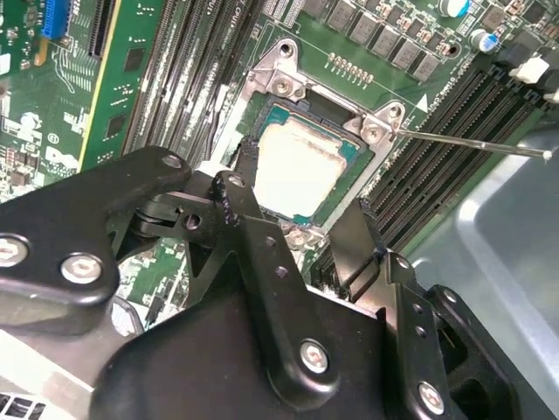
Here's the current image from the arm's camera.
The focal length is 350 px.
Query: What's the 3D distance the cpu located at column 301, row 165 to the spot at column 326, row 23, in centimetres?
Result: 6.1 cm
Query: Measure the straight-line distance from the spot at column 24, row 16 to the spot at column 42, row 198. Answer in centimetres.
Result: 9.0 cm
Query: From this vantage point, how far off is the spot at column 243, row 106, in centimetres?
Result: 15.6 cm
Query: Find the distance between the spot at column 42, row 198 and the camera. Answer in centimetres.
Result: 6.8 cm
